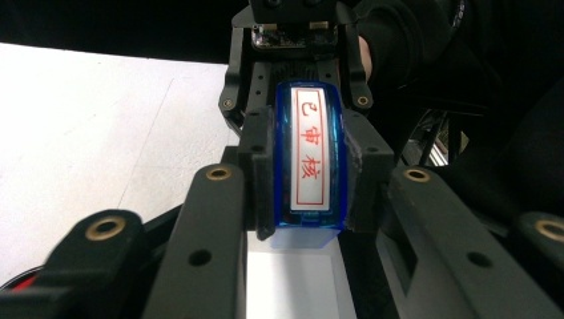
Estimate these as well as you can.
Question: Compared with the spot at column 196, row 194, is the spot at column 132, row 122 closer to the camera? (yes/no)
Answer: no

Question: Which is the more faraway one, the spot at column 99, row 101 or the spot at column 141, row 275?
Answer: The spot at column 99, row 101, I'd say.

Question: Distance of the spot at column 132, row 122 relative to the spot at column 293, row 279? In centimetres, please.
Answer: Just about 26.1 centimeters.

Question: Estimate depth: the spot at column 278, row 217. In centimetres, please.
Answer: Somewhere near 9.3 centimeters.

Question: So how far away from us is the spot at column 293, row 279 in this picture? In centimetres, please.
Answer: 23.2 centimeters from the camera.

